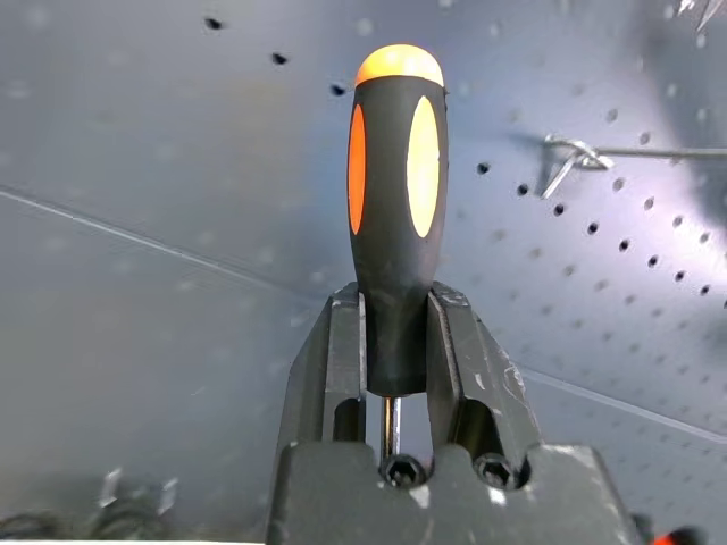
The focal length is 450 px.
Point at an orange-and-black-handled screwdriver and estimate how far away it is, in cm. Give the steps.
Pixel: (397, 193)
Edge pixels: (397, 44), (397, 396)
Size in the image = 396 − 44 = 352 px
Physical size ≈ 8.7 cm
Depth = focal length × physical size ÷ size in the image = 450 × 8.7 ÷ 352 = 11.1 cm
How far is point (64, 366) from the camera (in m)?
0.180
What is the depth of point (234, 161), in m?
0.172
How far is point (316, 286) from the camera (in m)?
0.198
